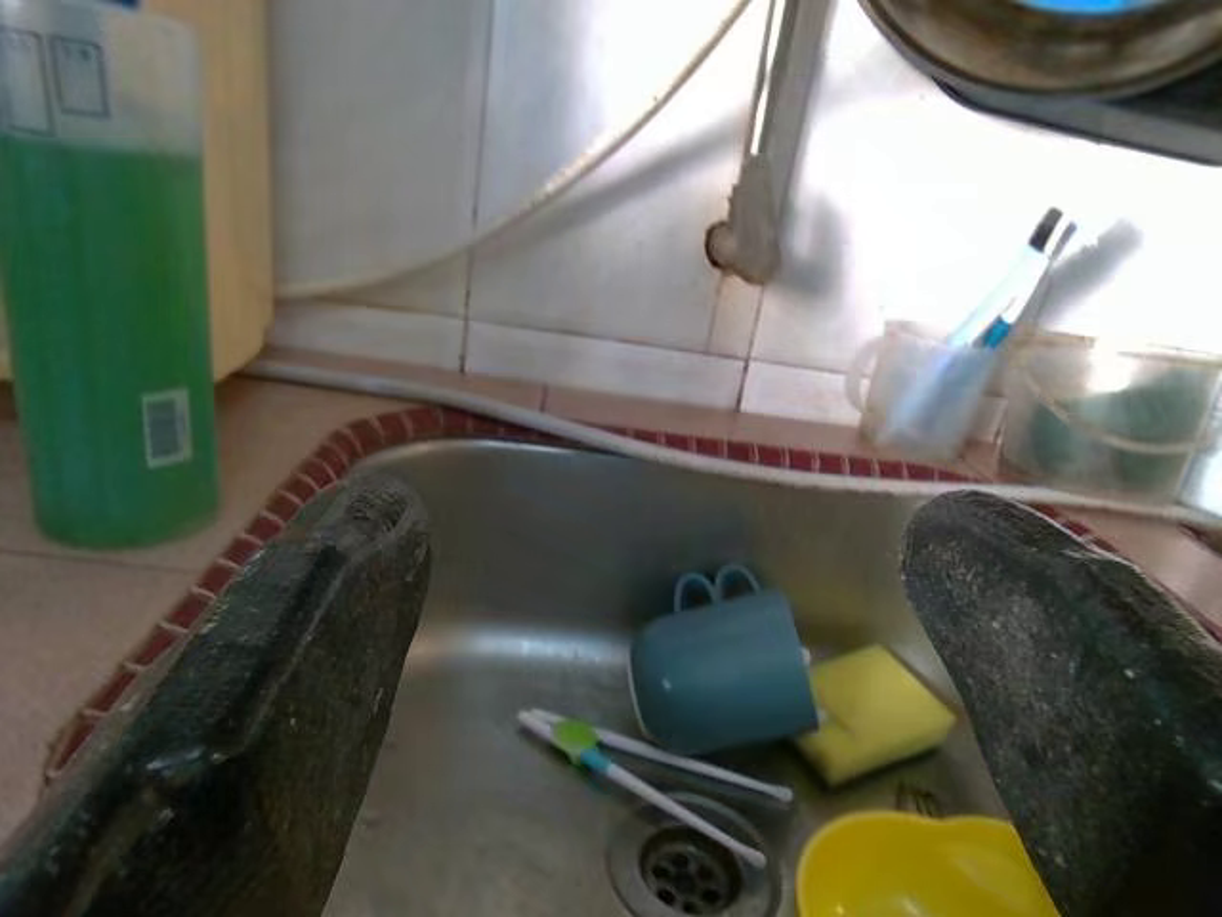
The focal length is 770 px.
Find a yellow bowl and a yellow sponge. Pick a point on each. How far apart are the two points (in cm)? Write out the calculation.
Yellow bowl: pixel (875, 864), depth ≈ 32.7 cm
Yellow sponge: pixel (884, 717), depth ≈ 45.6 cm
Difference in the image plane ≈ 5.3 cm
Depth difference = 45.6 − 32.7 = 12.9 cm
Total distance = √(difference in the image plane² + depth difference²) = √(5.3² + 12.9²) = 13.9 cm
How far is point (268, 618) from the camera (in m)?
0.066
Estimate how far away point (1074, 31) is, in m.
0.396
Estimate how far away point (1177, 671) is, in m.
0.062
